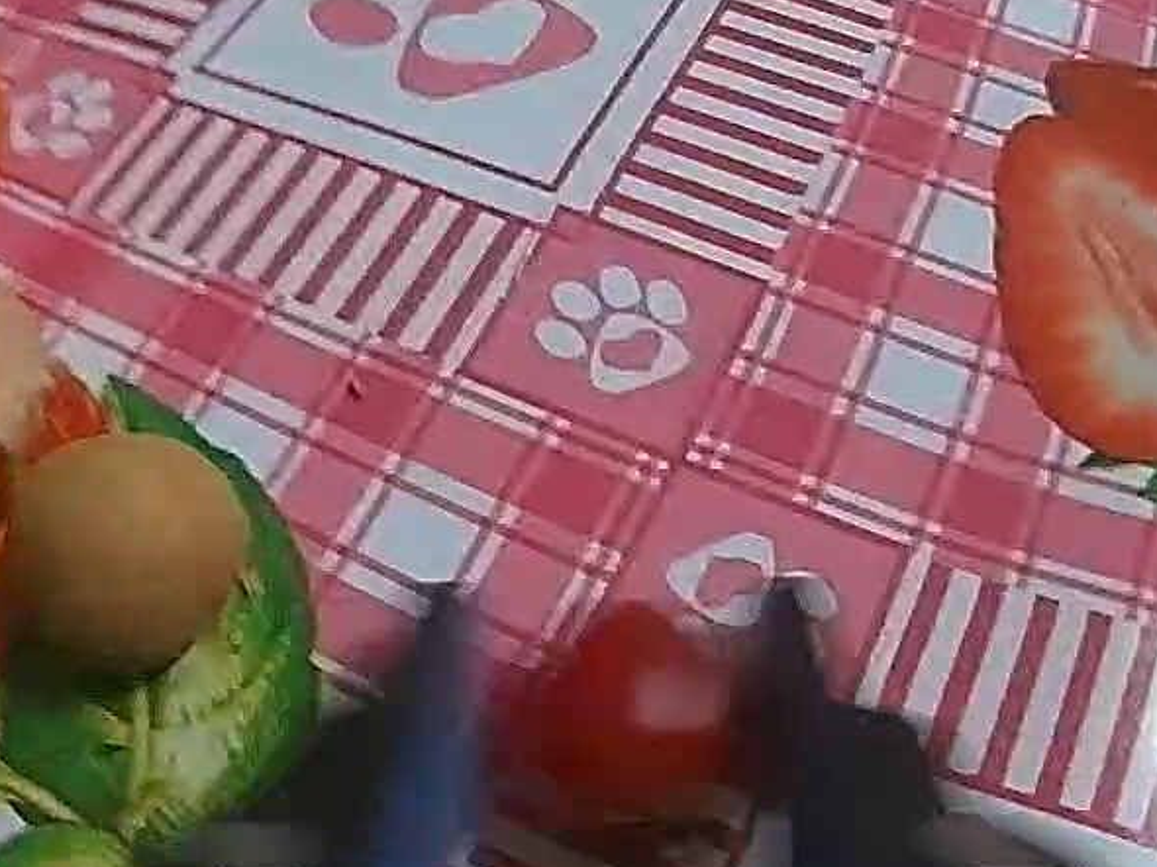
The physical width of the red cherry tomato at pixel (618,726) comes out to 21 mm.
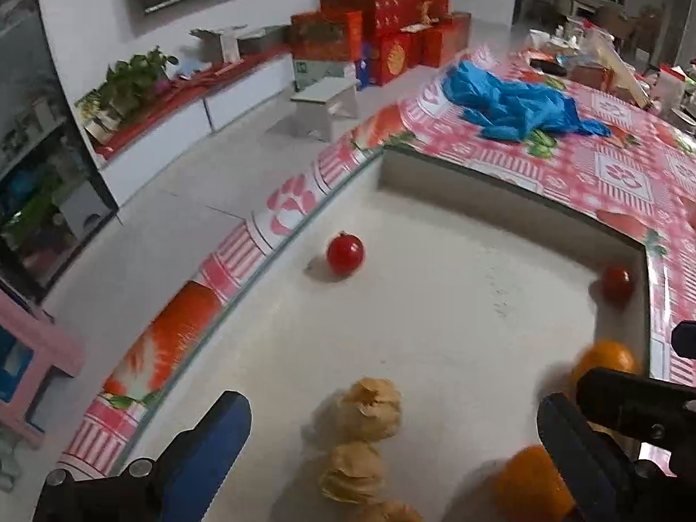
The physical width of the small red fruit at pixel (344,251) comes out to 24 mm.
